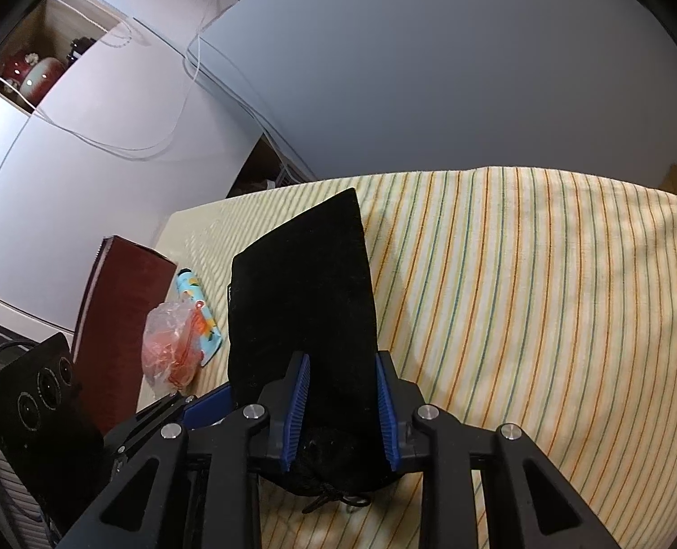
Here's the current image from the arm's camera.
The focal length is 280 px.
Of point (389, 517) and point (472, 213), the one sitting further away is point (472, 213).
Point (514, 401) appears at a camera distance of 3.6 inches.
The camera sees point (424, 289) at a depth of 5.3 inches.
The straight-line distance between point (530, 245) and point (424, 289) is 2.4 inches.
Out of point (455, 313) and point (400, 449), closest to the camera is point (400, 449).
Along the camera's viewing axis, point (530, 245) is 4.4 inches out.
